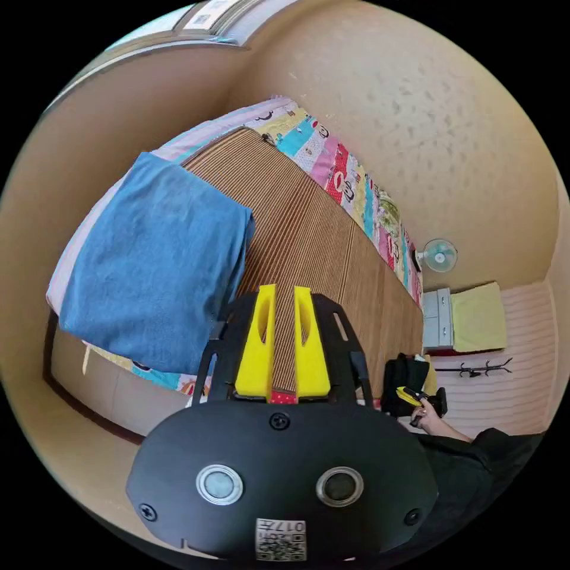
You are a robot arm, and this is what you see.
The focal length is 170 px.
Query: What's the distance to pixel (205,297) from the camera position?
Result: Roughly 0.277 m
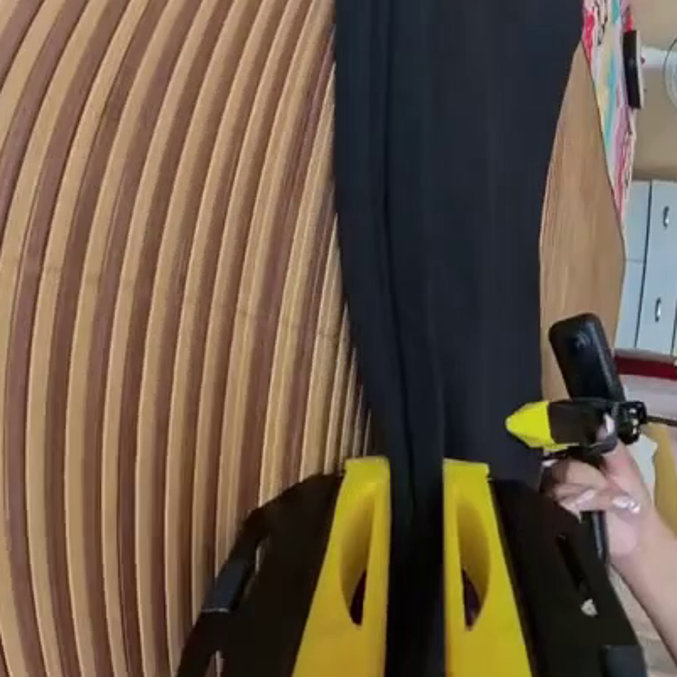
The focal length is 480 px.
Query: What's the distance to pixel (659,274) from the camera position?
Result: Roughly 2.207 m
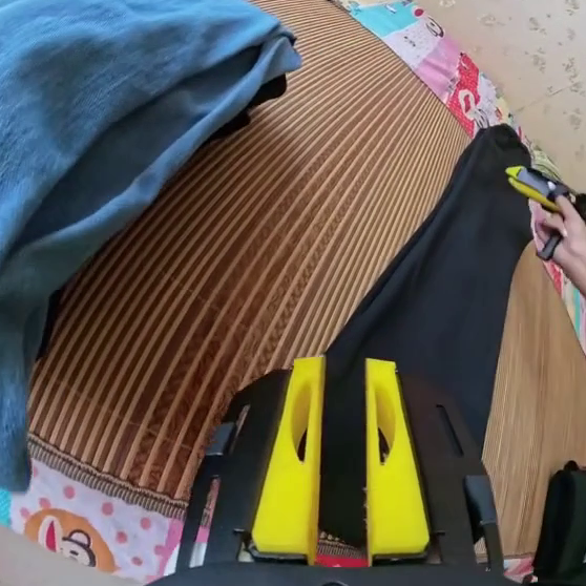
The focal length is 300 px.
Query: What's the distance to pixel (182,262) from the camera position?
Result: Roughly 0.262 m
